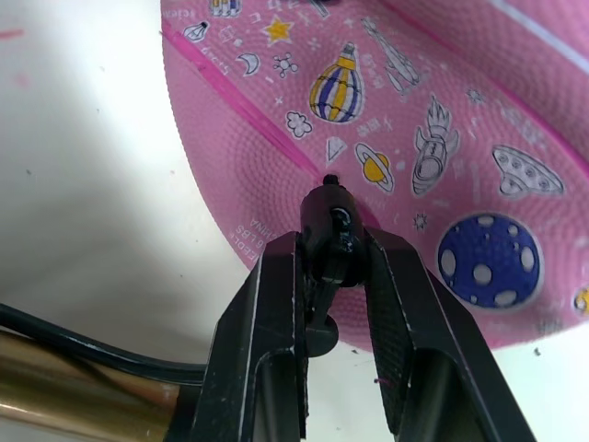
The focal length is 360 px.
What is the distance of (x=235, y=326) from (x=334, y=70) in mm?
91

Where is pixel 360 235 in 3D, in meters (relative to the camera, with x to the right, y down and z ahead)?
(0.017, 0.004, 0.091)

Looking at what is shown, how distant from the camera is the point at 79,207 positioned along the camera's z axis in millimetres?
172

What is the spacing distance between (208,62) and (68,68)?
105 millimetres

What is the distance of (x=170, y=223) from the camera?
0.605 ft

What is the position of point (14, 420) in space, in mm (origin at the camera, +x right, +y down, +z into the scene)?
(-83, 60, 106)

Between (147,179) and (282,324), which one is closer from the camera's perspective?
(282,324)

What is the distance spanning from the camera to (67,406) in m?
0.11

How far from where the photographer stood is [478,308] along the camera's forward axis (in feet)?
0.32

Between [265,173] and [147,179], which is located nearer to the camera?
[265,173]

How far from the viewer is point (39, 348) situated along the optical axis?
0.368 feet

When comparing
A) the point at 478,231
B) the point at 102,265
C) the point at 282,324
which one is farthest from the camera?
the point at 102,265

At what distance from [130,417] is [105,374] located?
0.052 feet

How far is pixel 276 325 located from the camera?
63mm

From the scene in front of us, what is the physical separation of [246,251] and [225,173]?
2.8 cm

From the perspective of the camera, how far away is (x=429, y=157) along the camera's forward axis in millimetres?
108

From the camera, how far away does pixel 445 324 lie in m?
0.06

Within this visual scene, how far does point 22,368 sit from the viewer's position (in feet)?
0.35

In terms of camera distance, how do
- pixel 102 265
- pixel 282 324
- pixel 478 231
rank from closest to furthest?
pixel 282 324 < pixel 478 231 < pixel 102 265

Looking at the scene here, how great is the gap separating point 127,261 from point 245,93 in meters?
0.11

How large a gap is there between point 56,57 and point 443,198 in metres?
0.19

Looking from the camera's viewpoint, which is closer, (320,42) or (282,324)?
(282,324)

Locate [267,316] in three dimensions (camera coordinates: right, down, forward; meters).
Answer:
(-0.005, 0.018, 0.065)
